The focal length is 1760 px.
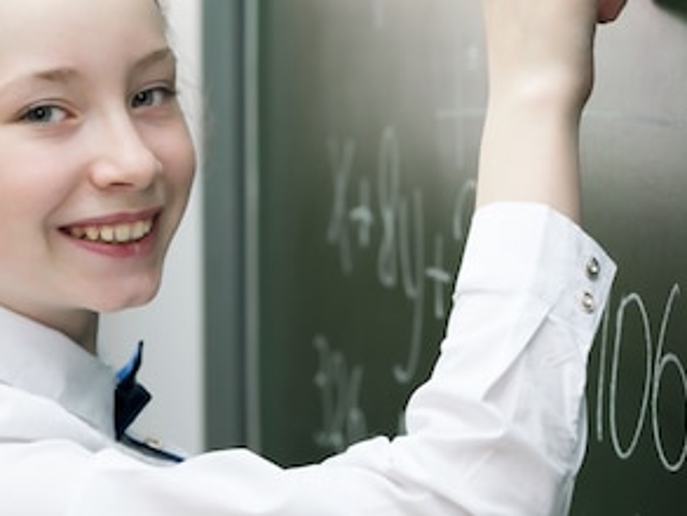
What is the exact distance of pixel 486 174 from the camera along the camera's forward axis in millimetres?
940

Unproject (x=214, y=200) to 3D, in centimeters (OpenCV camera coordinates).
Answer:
(-15, -7, 204)

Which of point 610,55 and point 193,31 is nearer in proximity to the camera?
point 610,55

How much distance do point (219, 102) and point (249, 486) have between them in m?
1.16

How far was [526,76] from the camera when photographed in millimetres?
947

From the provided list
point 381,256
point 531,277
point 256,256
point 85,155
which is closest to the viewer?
point 531,277

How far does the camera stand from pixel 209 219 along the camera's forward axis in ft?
6.73

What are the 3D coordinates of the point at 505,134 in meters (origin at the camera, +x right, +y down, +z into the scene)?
(0.09, -0.07, 0.94)

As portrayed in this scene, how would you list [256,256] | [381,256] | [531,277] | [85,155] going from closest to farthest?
1. [531,277]
2. [85,155]
3. [381,256]
4. [256,256]

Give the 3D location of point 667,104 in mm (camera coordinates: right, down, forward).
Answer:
(198, -94, 1081)

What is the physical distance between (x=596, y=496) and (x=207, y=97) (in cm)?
94

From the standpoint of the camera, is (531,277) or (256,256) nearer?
(531,277)

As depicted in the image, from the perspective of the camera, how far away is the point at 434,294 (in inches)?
58.5

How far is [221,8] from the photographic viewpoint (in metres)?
2.01

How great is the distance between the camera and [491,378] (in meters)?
0.87

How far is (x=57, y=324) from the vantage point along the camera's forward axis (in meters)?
1.17

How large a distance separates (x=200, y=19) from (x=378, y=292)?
546mm

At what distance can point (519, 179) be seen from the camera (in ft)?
3.02

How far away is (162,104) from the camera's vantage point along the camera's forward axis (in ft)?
3.72

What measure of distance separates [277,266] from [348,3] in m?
0.37

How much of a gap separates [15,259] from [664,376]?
0.41m

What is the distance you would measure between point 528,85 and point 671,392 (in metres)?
0.25
